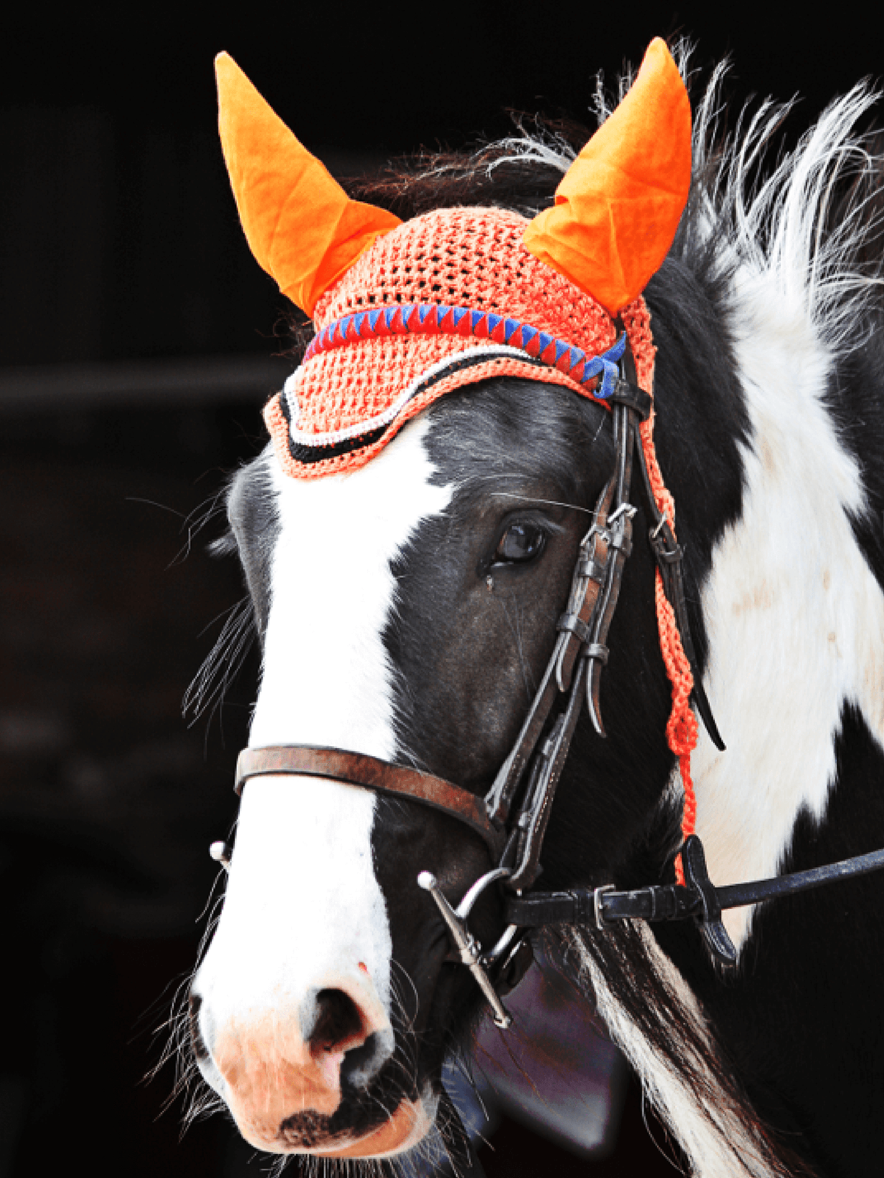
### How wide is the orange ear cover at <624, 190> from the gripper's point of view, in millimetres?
Around 74 mm, I'd say.

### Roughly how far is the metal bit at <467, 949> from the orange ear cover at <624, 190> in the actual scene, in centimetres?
The distance is about 46.2 cm.

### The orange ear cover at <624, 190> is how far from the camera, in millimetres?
That's 922 mm.

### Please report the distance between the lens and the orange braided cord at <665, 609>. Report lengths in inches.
37.3 in, roughly.

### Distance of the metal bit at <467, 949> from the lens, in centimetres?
Estimated at 85.1 cm.

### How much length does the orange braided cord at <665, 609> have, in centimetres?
Approximately 36.7 cm.

